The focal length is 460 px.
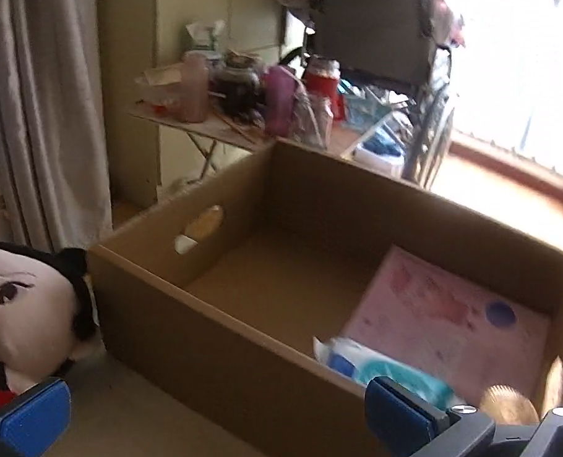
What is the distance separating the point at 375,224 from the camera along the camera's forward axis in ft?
1.595

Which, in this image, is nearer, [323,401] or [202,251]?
[323,401]

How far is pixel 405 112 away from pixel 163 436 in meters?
1.119

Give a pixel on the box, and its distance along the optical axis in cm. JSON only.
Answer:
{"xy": [223, 344], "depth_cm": 28.2}

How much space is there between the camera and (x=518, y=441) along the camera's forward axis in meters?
0.076

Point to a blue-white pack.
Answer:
(384, 368)

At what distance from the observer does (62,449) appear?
0.952 feet

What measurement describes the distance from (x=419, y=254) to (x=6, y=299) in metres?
0.395

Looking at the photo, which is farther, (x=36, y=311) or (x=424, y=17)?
(x=424, y=17)

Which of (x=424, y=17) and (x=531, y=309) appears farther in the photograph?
(x=424, y=17)

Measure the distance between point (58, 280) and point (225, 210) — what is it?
19.3cm

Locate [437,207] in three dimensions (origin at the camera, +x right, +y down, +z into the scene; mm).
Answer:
(160, -23, 451)

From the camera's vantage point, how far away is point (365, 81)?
4.205 ft

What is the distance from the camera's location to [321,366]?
0.251 m

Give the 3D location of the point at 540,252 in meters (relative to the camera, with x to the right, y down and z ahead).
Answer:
(0.261, 0.018, 0.410)

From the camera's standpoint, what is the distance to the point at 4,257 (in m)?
0.309

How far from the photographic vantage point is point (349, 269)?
50.0 cm

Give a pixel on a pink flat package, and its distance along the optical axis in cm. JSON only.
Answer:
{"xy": [452, 325], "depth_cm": 41.9}

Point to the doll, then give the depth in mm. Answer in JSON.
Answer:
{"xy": [0, 319], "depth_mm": 266}

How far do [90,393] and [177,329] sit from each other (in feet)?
0.375

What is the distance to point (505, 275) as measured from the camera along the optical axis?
44.0cm
